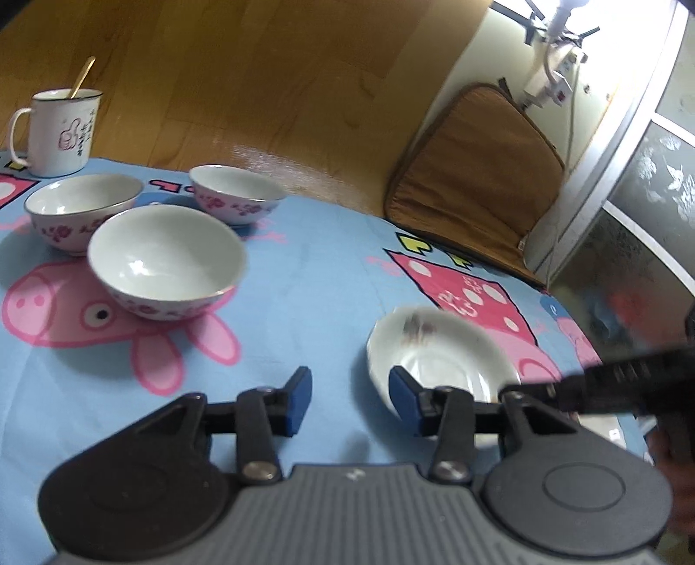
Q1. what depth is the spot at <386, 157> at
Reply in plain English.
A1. It's 0.468 m away.

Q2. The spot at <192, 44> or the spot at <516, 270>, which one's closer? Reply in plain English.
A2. the spot at <192, 44>

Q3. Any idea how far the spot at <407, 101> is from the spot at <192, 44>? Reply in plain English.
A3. Roughly 0.315 m in a straight line.

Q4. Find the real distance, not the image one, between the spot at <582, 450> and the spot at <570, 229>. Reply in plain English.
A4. Approximately 0.763 m.

